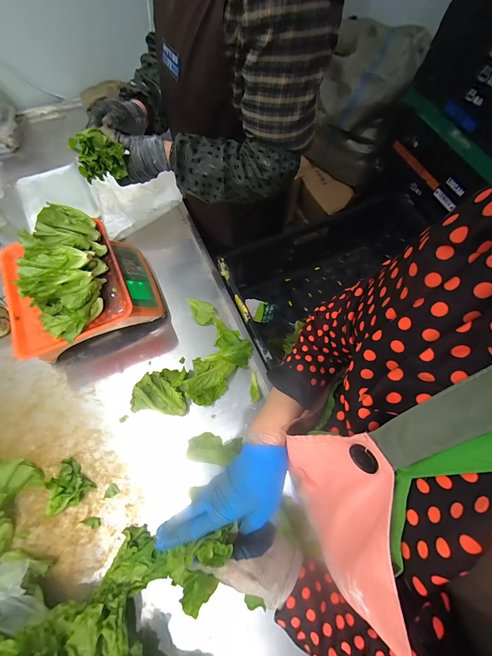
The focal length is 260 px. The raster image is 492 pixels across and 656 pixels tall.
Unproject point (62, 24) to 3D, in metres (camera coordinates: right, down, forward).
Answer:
(-0.668, -1.101, 0.955)

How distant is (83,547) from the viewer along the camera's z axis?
1.610 ft

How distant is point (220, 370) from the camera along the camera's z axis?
1.891 ft

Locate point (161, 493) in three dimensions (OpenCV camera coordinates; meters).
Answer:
(-0.173, 0.338, 0.537)

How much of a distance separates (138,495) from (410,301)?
0.593m

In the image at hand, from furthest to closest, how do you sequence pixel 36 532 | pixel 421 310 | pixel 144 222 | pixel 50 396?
pixel 144 222, pixel 50 396, pixel 36 532, pixel 421 310

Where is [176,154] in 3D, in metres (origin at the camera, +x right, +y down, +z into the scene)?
(-0.123, -0.310, 0.470)

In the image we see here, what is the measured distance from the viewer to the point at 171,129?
571mm

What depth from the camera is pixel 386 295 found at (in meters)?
0.223

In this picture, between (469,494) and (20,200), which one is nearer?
(469,494)

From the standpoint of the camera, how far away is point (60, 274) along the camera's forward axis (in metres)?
0.498

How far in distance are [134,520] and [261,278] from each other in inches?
27.76

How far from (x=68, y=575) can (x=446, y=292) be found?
2.348 ft

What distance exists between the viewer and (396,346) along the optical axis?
0.195 metres

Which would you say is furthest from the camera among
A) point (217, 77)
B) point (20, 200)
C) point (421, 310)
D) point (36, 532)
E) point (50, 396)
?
point (20, 200)

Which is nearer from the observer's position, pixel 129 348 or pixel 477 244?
pixel 477 244

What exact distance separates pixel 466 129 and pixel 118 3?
113.6 centimetres

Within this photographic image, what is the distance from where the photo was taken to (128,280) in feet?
2.078

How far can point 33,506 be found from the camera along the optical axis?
514mm

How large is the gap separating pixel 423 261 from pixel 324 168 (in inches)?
50.50

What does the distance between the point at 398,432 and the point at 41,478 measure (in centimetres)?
65.5

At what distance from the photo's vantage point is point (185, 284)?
694mm
